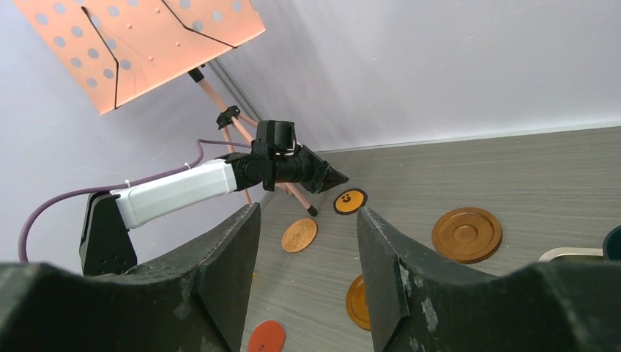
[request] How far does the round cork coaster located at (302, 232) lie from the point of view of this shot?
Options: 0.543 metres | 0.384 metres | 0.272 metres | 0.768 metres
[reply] 0.768 metres
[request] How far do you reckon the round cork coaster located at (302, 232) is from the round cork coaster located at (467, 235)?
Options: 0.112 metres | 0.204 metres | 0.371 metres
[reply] 0.371 metres
